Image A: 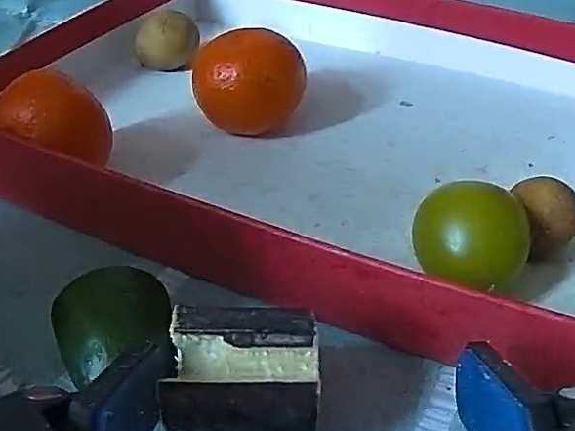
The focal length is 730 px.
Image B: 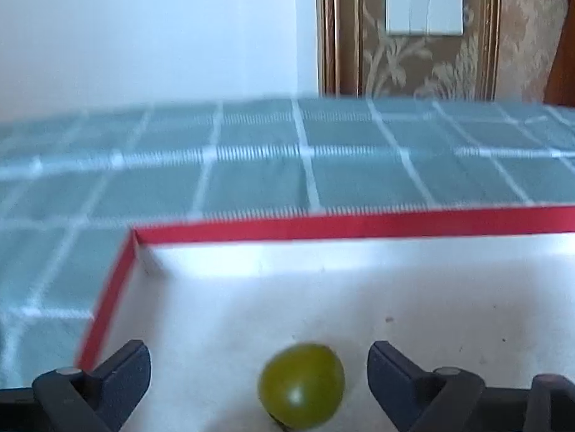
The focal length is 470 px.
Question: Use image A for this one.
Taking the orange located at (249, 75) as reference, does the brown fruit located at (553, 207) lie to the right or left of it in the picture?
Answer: right

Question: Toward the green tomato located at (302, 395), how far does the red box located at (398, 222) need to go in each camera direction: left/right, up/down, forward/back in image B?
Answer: left by 6.4 cm, down by 6.8 cm and back by 9.3 cm

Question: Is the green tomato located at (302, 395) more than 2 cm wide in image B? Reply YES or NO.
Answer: YES

